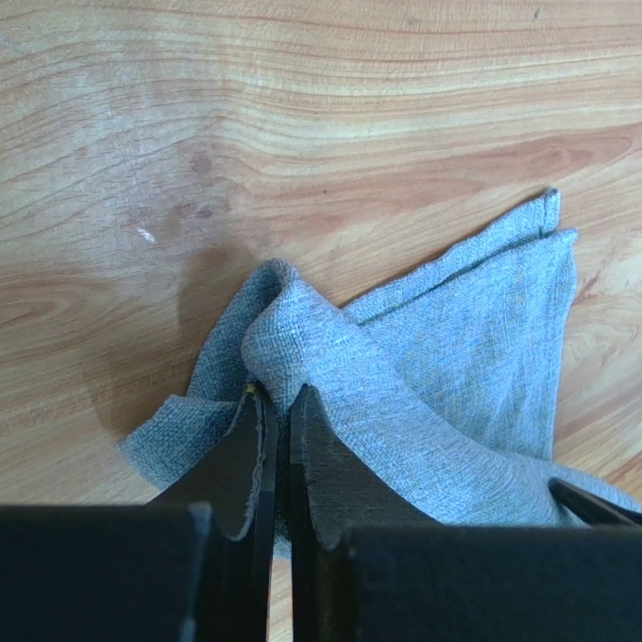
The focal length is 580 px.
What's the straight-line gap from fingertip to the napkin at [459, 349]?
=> approximately 3.3 in
